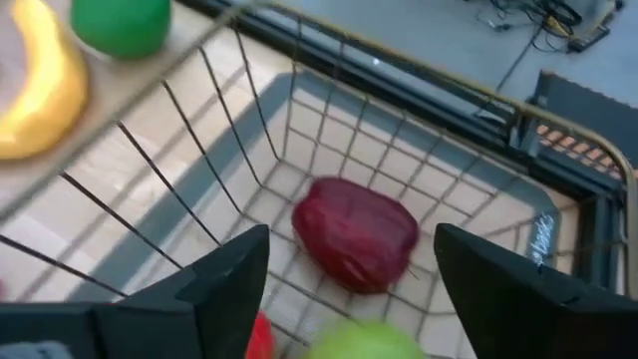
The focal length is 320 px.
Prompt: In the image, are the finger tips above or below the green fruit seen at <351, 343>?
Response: above

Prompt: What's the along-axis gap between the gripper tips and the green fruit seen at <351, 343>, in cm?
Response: 2.8 centimeters

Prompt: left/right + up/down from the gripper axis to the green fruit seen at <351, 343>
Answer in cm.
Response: right: 0.5 centimeters, down: 8.0 centimeters

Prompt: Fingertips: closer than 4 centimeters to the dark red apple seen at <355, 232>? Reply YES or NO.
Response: NO

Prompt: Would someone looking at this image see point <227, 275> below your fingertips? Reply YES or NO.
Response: YES

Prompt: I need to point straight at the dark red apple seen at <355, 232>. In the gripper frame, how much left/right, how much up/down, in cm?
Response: right: 1.0 centimeters, down: 3.8 centimeters

